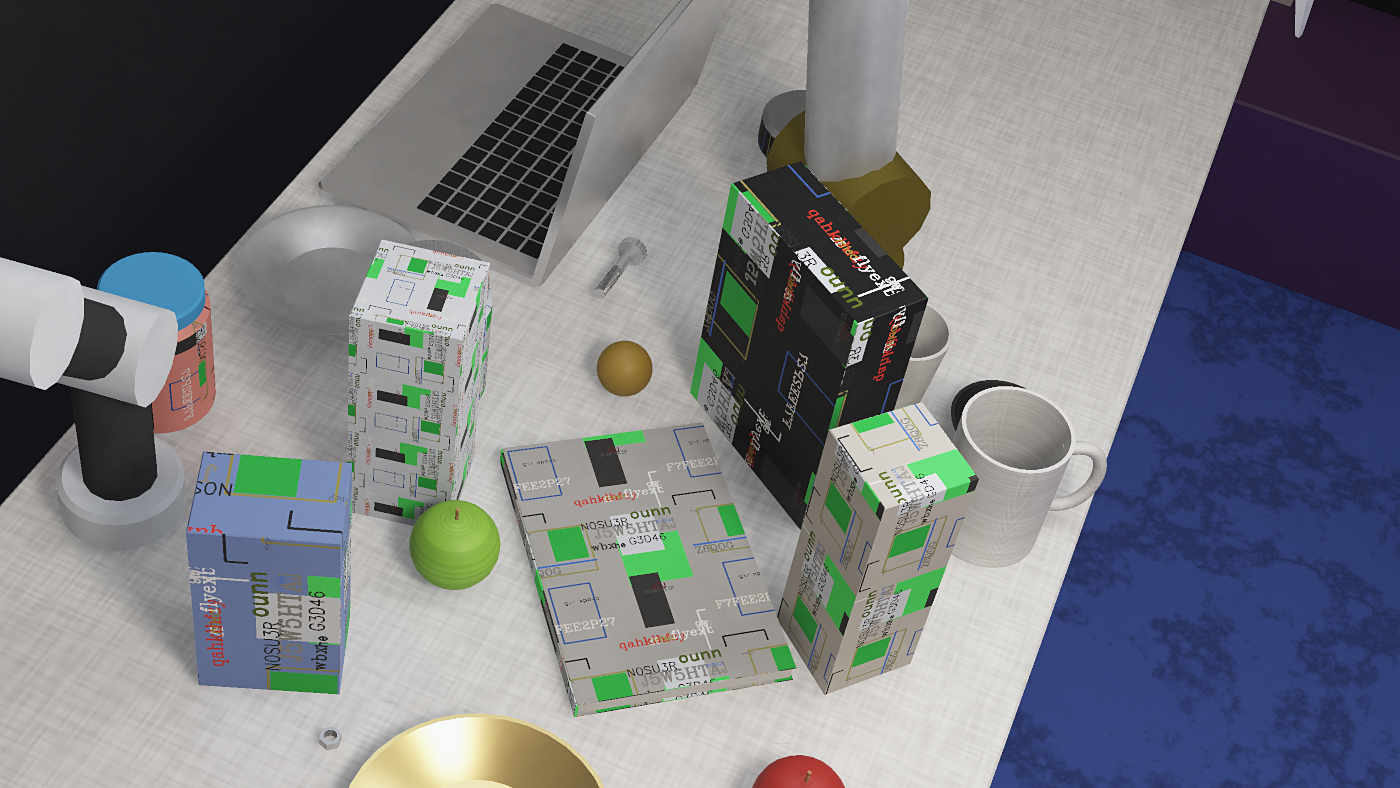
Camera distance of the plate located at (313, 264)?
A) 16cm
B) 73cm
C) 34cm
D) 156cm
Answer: D
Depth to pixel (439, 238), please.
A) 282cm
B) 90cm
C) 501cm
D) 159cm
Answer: D
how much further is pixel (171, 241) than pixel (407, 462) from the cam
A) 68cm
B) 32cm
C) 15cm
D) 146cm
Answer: A
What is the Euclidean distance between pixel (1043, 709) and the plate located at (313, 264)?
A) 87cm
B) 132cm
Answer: B
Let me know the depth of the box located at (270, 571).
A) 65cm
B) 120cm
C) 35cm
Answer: B
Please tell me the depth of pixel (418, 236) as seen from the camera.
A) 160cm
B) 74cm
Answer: A
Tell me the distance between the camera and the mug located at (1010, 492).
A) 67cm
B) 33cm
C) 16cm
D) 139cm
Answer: D
